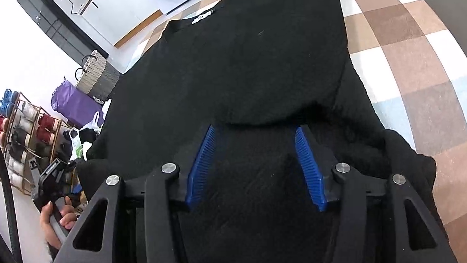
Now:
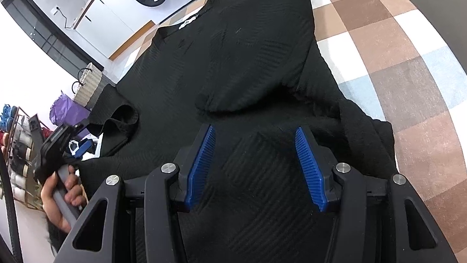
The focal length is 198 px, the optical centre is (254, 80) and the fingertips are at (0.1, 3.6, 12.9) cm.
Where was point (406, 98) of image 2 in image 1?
[435, 125]
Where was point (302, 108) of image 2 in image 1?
[335, 130]
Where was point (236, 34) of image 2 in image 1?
[258, 36]
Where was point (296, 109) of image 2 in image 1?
[329, 131]
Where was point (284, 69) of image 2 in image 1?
[317, 85]
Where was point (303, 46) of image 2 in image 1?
[338, 61]
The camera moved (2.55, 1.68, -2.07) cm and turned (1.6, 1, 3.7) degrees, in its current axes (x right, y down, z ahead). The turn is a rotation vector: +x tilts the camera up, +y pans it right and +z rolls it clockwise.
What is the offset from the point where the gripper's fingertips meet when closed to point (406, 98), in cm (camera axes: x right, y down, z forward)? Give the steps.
Match in image 1: (435, 125)
Lens distortion: too large to triangulate
Estimated depth ≈ 14.3 cm
Right of the camera ≈ 14.2 cm
Down from the camera ≈ 1.7 cm
Offset = (right, down, depth) - fingertips = (14.2, 1.7, 14.3) - (0.1, 3.6, 12.9) = (14.1, -1.9, 1.4) cm
Would closing now pinch that exact spot? no
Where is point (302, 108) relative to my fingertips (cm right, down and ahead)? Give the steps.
Match in image 1: (335, 130)
Lens distortion: too large to triangulate
Estimated depth ≈ 18.7 cm
Right of the camera ≈ 4.7 cm
Down from the camera ≈ 2.7 cm
Offset = (right, down, depth) - fingertips = (4.7, 2.7, 18.7) - (0.1, 3.6, 12.9) = (4.6, -0.9, 5.8) cm
Would closing now pinch that exact spot? no
